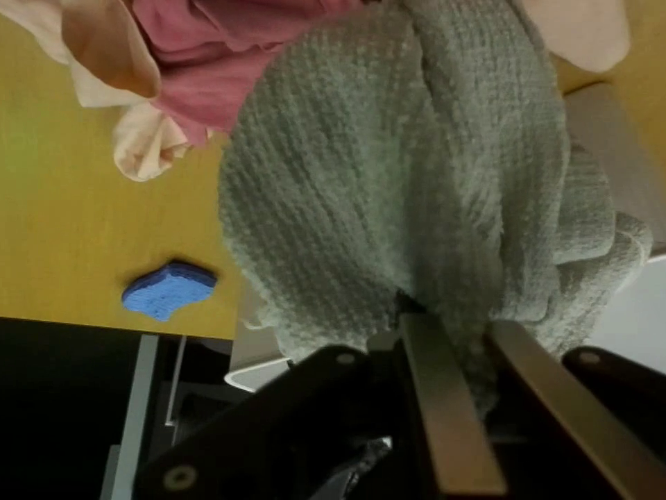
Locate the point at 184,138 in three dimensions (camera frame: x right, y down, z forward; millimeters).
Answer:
(-110, -83, 380)

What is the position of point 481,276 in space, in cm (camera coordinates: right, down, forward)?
(3.8, 0.7, 13.1)

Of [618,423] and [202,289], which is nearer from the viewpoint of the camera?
[618,423]

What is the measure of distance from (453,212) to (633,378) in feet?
0.18

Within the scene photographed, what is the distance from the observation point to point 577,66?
0.37 m

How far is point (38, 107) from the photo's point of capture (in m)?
0.40

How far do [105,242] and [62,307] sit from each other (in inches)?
7.59

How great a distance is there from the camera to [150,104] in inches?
13.59

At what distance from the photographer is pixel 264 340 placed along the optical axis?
0.46 metres

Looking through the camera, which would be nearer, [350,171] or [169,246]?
[350,171]

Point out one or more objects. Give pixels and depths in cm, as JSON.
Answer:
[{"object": "towel", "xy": [372, 173], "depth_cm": 13.7}]

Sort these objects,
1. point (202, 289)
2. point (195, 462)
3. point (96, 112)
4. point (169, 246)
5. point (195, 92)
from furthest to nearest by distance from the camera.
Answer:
1. point (202, 289)
2. point (169, 246)
3. point (96, 112)
4. point (195, 92)
5. point (195, 462)

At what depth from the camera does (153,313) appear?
0.66 metres

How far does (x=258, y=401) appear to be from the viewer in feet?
0.33

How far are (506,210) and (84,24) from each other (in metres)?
0.27

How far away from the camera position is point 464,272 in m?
0.13

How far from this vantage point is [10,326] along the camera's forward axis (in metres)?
2.56

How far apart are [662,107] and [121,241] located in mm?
526
